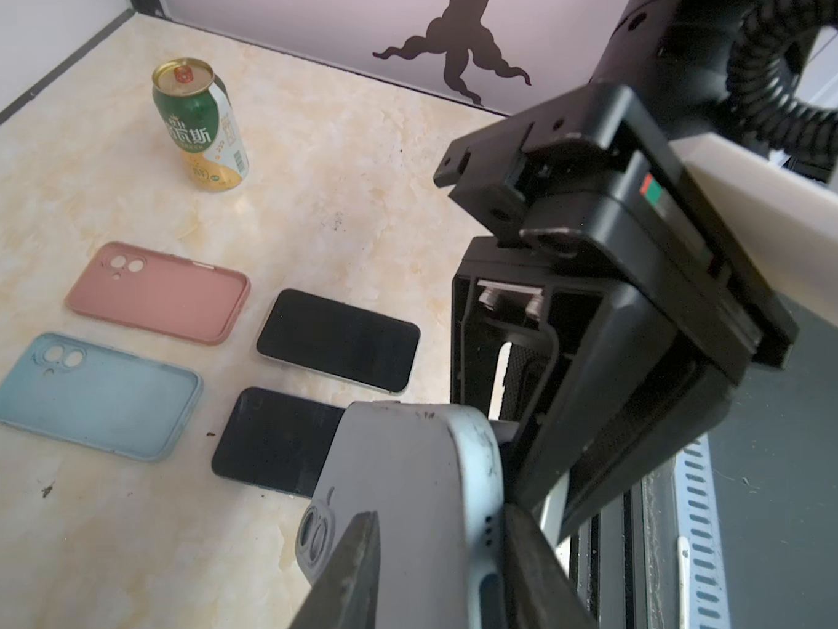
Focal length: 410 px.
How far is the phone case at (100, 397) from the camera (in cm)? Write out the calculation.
Actual span ≈ 15.5 cm
Opposite edges: (9, 372), (185, 422)
Span in pixels = sqrt((185 - 9)^2 + (422 - 372)^2) = 183 px
Depth = focal length * actual span / span in pixels = 410 * 15.5 / 183 = 34.7 cm
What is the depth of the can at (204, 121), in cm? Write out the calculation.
Actual span ≈ 6.3 cm
Opposite edges: (172, 137), (231, 109)
Span in pixels = sqrt((231 - 172)^2 + (137 - 109)^2) = 65 px
Depth = focal length * actual span / span in pixels = 410 * 6.3 / 65 = 39.7 cm
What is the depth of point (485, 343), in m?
0.131
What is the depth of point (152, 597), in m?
0.292
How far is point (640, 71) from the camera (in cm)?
11.5
